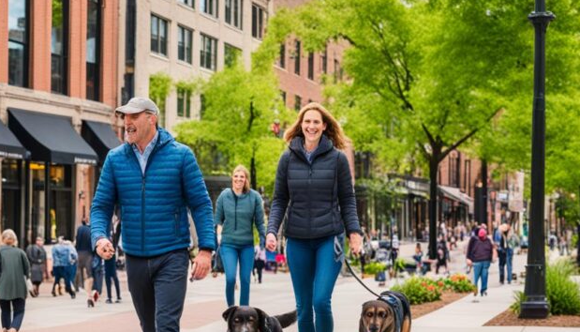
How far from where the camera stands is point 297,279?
8.10 meters

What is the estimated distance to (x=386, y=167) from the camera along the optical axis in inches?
2069

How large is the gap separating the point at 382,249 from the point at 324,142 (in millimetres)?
25981

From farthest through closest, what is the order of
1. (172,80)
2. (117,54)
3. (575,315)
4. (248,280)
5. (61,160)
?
(172,80) → (117,54) → (61,160) → (575,315) → (248,280)

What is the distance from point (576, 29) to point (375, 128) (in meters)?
12.4

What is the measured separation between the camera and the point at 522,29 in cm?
2824

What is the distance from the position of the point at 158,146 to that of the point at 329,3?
107 feet

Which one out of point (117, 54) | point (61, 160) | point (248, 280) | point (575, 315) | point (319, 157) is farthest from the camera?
point (117, 54)

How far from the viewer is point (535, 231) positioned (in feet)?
53.2

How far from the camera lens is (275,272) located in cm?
3281

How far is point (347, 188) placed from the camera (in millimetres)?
8083

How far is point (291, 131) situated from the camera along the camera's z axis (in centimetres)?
829

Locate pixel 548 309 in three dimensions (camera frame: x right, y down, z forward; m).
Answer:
(3.71, 2.07, 15.50)

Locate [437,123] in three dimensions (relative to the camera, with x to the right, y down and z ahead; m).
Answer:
(5.14, -1.49, 37.84)

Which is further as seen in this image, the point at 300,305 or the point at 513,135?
the point at 513,135

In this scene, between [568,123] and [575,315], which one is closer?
[575,315]

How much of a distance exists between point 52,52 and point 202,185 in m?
24.6

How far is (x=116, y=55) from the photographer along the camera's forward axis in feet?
111

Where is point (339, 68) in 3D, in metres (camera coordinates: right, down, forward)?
(2.68, -5.24, 58.53)

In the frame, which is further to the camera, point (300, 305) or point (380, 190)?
point (380, 190)

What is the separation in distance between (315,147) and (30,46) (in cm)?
2250

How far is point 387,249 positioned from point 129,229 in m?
28.4

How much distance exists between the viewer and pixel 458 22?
96.3ft
